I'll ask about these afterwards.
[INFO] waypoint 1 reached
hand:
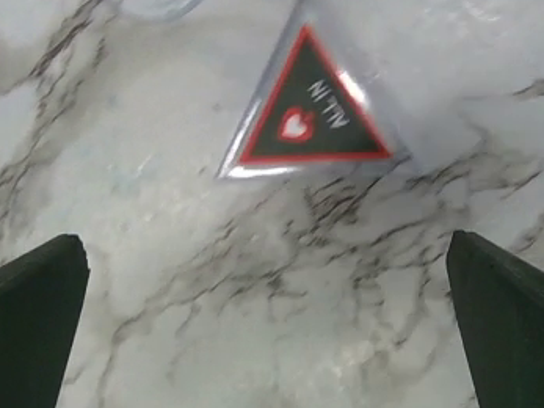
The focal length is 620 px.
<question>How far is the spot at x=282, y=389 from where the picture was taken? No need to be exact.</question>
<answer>9 inches</answer>
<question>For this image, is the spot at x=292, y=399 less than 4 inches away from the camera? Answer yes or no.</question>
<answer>No</answer>
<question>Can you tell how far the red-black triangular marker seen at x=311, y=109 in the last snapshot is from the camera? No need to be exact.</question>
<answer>8 inches</answer>
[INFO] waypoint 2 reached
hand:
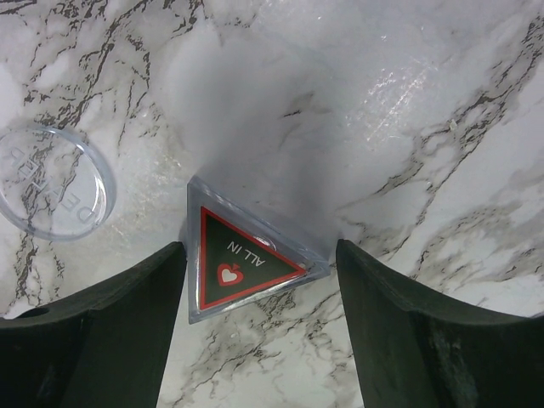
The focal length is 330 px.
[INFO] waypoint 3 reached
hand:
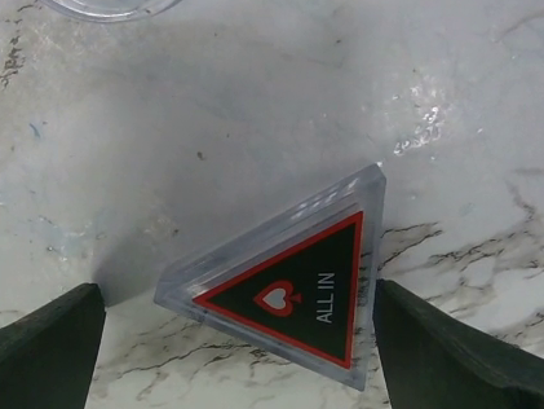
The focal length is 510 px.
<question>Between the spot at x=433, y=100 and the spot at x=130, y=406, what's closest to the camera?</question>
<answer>The spot at x=433, y=100</answer>
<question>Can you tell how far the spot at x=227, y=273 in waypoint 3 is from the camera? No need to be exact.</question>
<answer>6 inches</answer>
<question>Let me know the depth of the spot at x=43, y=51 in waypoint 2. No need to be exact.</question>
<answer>5 inches</answer>
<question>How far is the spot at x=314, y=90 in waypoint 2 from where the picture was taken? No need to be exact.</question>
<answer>5 inches</answer>
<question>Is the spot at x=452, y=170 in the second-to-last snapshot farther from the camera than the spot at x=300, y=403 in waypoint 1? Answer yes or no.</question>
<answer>No</answer>
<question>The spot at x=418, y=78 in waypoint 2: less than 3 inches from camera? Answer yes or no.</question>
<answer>No</answer>
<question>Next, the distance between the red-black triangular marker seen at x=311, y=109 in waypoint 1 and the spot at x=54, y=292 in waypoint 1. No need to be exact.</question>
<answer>4 inches</answer>
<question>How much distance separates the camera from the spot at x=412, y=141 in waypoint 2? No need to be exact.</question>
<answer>5 inches</answer>
